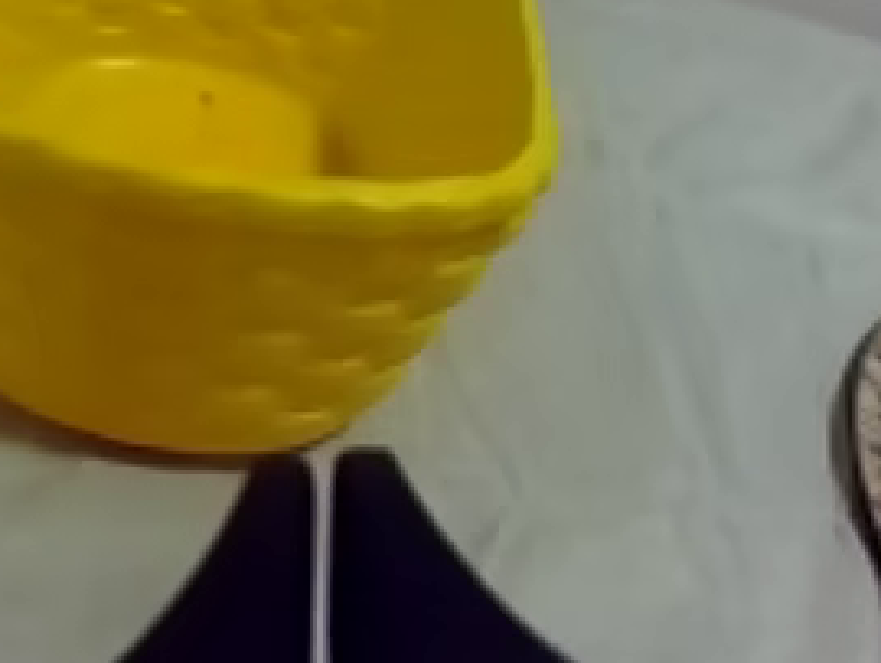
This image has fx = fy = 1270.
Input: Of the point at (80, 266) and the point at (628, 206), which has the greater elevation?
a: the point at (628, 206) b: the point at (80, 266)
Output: b
